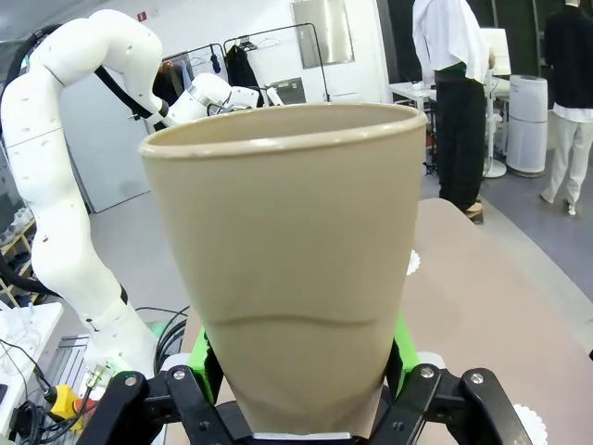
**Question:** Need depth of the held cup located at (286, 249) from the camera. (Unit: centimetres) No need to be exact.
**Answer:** The held cup located at (286, 249) has a depth from the camera of 7cm.

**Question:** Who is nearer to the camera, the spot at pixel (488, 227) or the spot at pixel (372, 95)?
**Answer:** In this photo, of the spot at pixel (488, 227) and the spot at pixel (372, 95), the one closer to the camera is the spot at pixel (488, 227).

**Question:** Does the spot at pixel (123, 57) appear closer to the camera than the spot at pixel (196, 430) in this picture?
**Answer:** No.

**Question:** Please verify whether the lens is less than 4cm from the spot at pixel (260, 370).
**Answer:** No.

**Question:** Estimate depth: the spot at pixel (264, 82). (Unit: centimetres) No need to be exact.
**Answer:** In this image, the depth of the spot at pixel (264, 82) is roughly 348cm.

